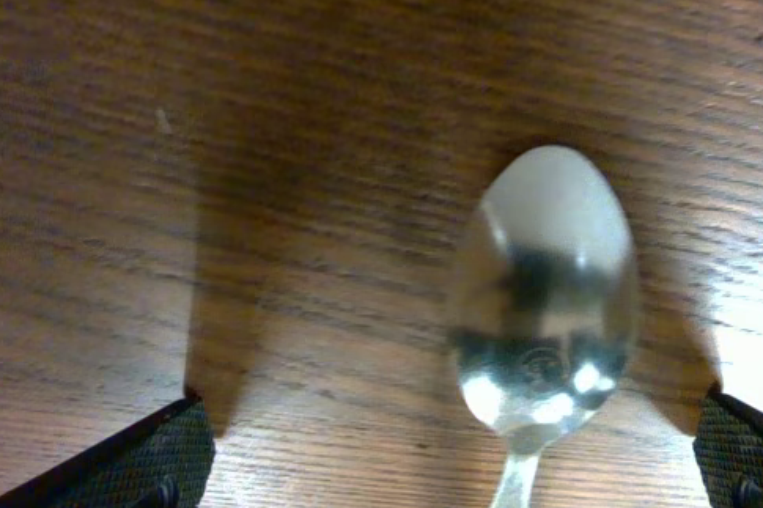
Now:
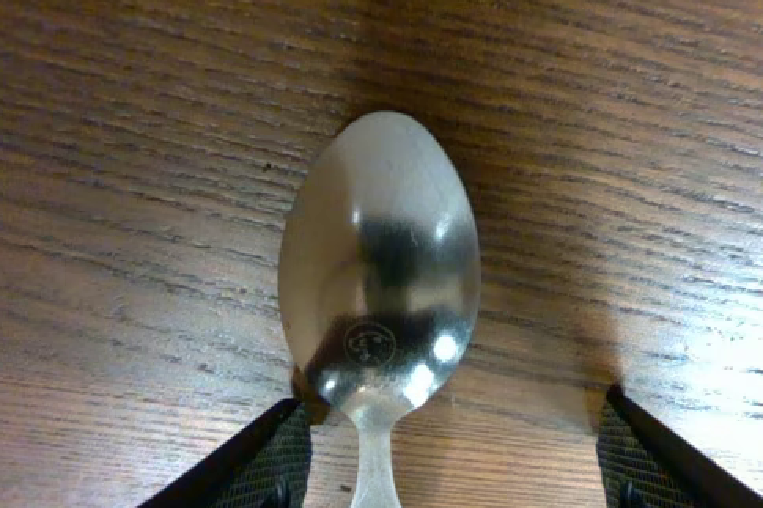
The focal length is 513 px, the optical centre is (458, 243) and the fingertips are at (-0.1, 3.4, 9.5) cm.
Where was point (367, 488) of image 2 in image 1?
out of view
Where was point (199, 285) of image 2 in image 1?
[336, 312]
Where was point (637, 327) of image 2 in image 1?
[755, 347]
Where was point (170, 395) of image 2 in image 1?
[286, 421]
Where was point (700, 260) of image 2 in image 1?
out of view
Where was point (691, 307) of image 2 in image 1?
out of view
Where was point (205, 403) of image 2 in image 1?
[321, 428]
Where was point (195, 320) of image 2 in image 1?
[327, 346]
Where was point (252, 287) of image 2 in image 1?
[391, 314]
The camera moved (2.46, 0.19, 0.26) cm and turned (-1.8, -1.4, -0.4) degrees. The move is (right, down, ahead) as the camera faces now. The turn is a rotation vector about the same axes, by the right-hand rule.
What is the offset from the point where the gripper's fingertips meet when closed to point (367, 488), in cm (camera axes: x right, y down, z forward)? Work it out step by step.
Same point in image 1: out of view, so can't triangulate
Depth ≈ 8.5 cm
Right of the camera = (x − centre x) × depth / focal length = (367 − 458) × 8.5 / 513 = -1.5 cm
Down from the camera = (y − centre y) × depth / focal length = (488 − 243) × 8.5 / 513 = 4.1 cm
Offset = (right, down, depth) − fingertips = (-1.5, 4.1, 8.5) − (-0.1, 3.4, 9.5) = (-1.4, 0.7, -1.0) cm
Is that point where the fingertips would close? yes
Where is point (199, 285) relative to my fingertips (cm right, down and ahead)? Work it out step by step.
Same point in image 1: (336, 312)
Lens distortion: small
Without the rotation = (336, 312) rotated by (1.8, 1.4, 0.4) degrees = (349, 295)
Parallax in x = 349 − 199 = 150 px
Pixels from centre = 349 − 458 = -109 px
Depth = (focal length × move right − pixels from centre × move ahead) / parallax = (513 × 2.46 − (-109) × 0.26) / 150 = (1261.98 − (-28.34)) / 150 = 1290.32 / 150 = 8.6 cm
Right of the camera = (x − centre x) × depth / focal length = (199 − 458) × 8.6 / 513 = -4.3 cm
Down from the camera = (y − centre y) × depth / focal length = (285 − 243) × 8.6 / 513 = 0.7 cm
Offset = (right, down, depth) − fingertips = (-4.3, 0.7, 8.6) − (-0.1, 3.4, 9.5) = (-4.2, -2.7, -0.9) cm
Is that point where the fingertips would close? no
